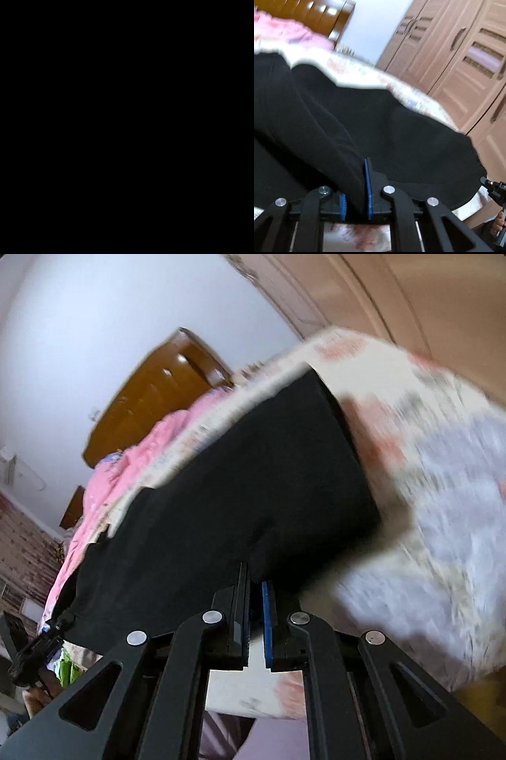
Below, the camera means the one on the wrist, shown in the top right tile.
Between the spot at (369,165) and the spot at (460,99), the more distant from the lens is the spot at (460,99).
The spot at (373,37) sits 163.0 centimeters from the camera.
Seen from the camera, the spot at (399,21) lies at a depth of 152.0 centimeters.
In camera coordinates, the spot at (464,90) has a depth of 65.8 centimeters.
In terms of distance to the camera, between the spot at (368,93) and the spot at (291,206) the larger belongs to the spot at (368,93).
